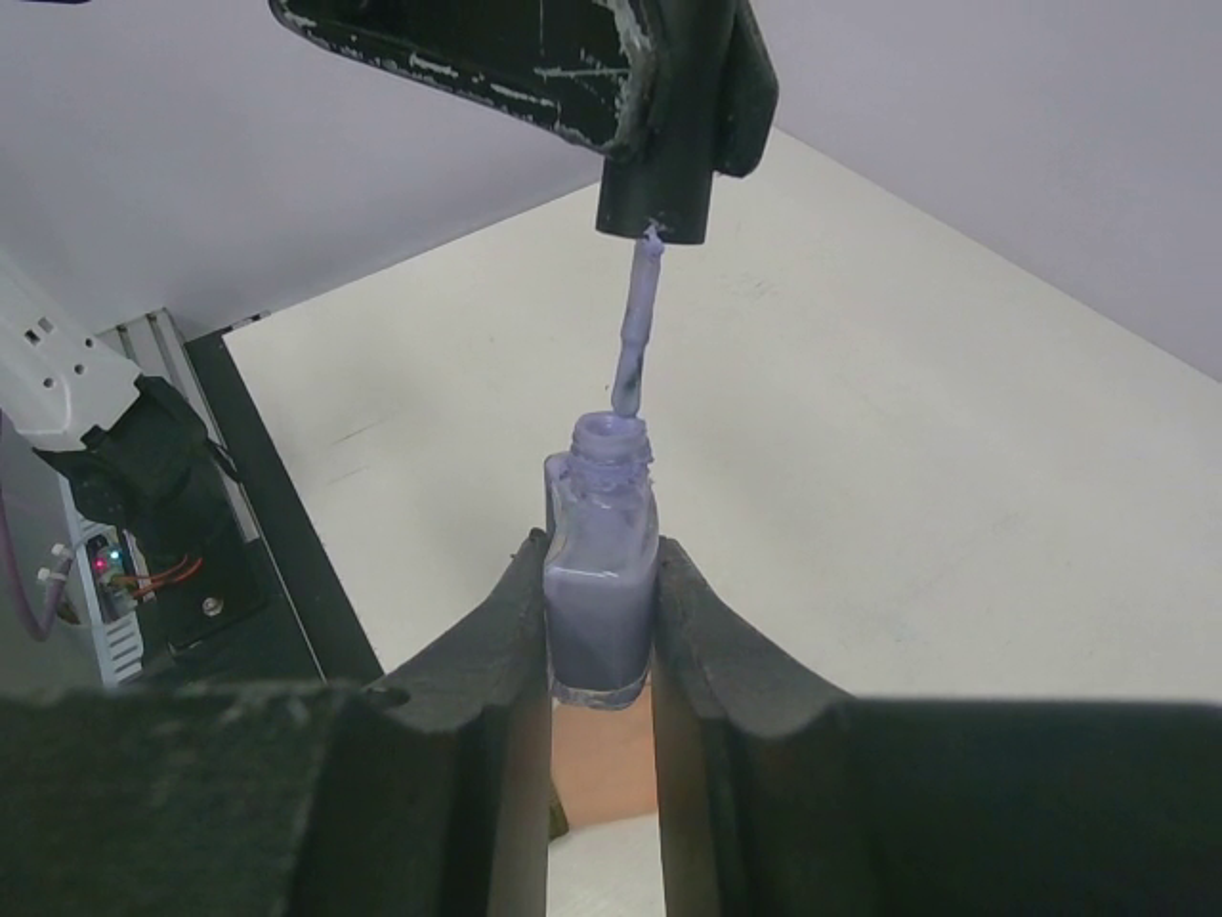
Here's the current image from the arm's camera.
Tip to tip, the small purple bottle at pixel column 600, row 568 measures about 5 cm.
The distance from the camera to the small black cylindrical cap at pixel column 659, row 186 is 10 cm.
